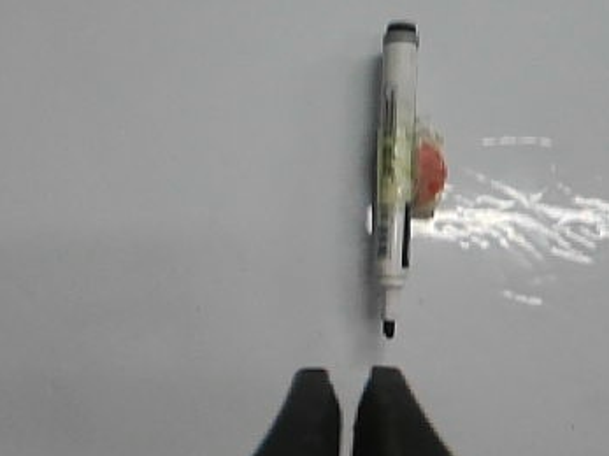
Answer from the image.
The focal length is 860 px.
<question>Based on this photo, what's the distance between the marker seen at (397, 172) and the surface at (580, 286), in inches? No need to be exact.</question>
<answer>4 in</answer>
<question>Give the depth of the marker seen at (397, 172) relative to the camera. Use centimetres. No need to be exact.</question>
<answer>36 cm</answer>
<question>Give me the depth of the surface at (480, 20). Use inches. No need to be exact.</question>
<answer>15 in</answer>
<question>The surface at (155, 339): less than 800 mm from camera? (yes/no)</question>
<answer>Yes</answer>
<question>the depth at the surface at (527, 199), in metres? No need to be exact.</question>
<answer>0.38 m</answer>
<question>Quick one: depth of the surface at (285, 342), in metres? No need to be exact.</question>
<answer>0.38 m</answer>
